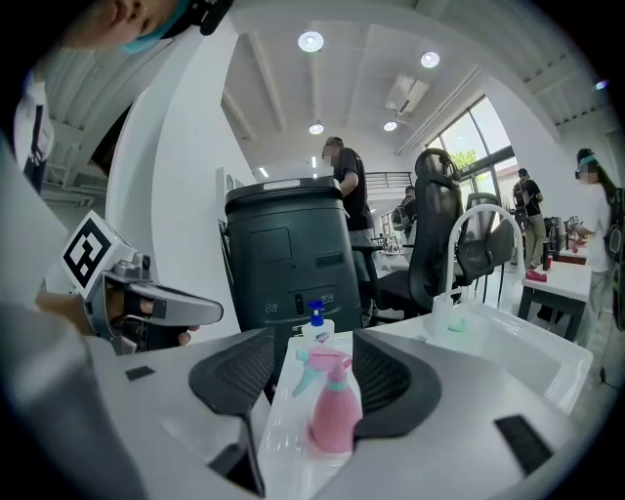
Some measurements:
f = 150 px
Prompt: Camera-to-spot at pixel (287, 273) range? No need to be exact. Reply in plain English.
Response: 55 centimetres or so.

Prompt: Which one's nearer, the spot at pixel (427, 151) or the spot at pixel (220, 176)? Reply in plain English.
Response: The spot at pixel (427, 151) is closer.

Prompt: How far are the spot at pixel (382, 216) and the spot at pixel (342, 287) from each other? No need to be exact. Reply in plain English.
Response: Around 576 centimetres, point to point.

